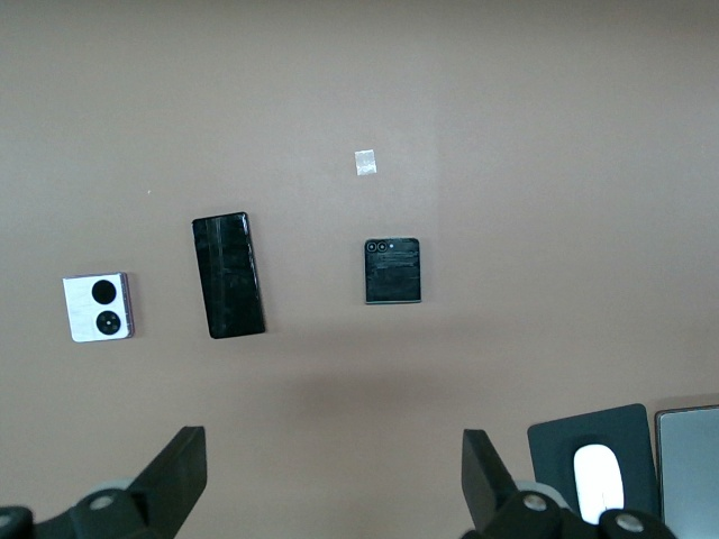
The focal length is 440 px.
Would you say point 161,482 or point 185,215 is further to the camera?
point 185,215

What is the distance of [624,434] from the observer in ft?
1.909

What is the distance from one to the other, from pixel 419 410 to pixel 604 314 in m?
0.275

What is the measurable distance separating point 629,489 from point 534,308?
11.26 inches

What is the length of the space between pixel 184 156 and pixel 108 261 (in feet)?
0.555

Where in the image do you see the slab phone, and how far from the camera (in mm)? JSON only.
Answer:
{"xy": [228, 275], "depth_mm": 558}

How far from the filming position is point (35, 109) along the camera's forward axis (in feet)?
1.787

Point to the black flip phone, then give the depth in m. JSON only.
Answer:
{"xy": [392, 270], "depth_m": 0.559}

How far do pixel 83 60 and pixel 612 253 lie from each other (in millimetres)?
715

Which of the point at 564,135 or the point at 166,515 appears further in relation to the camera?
the point at 564,135

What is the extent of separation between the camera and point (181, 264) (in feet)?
1.850

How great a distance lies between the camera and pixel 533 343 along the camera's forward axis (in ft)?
1.878

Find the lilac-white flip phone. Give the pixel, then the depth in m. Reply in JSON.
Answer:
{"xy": [100, 307], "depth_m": 0.553}

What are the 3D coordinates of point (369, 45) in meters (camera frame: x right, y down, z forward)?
(0.008, -0.285, 0.538)

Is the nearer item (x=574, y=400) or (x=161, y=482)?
(x=161, y=482)

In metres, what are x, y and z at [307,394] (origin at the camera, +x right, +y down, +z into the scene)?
(-0.074, 0.160, 0.579)

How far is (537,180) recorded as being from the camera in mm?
553

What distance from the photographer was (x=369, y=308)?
22.40 inches

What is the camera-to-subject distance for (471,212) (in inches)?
21.96

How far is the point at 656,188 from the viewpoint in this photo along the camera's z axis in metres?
0.554
